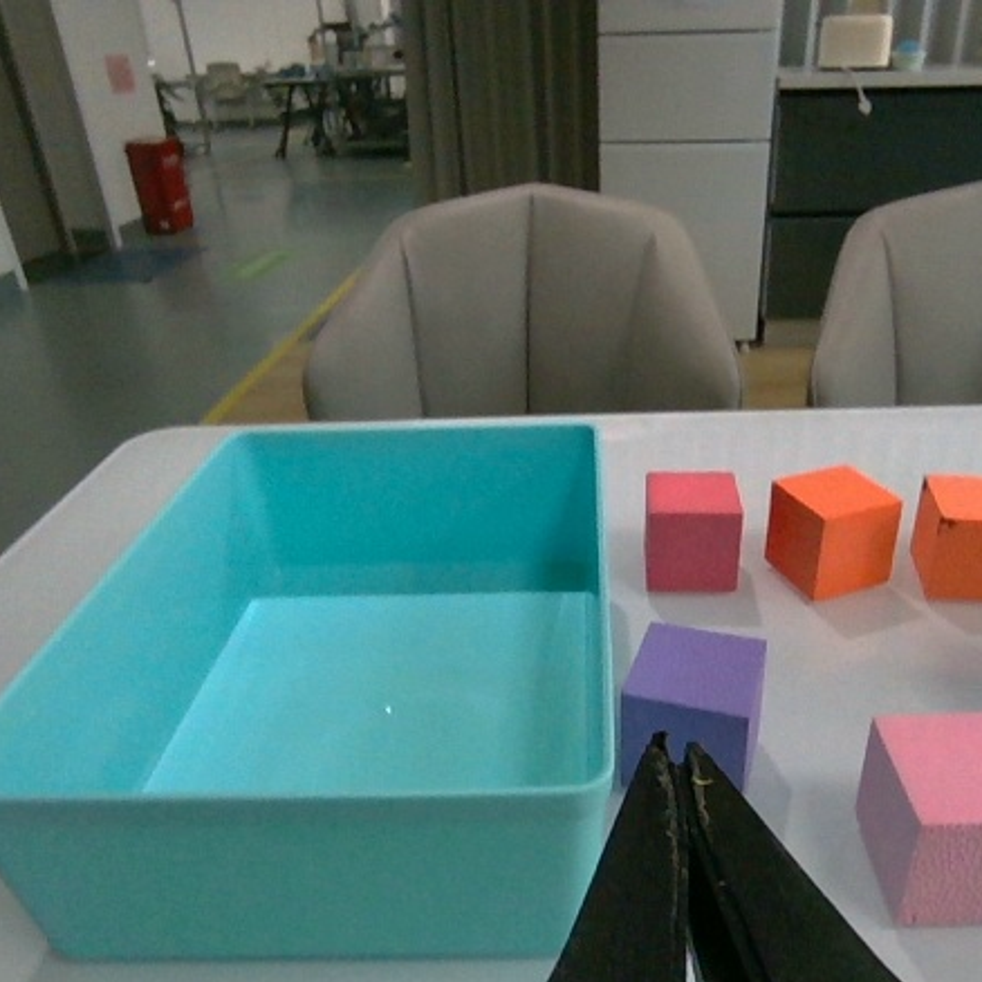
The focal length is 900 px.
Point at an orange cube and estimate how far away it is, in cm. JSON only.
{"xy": [830, 543], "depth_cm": 54.6}
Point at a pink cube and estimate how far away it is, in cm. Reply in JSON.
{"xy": [965, 823], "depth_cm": 32.9}
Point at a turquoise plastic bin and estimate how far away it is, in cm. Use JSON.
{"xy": [317, 727], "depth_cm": 47.5}
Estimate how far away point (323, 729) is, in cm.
47.3
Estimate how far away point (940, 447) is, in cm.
76.8
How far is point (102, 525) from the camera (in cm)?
67.6
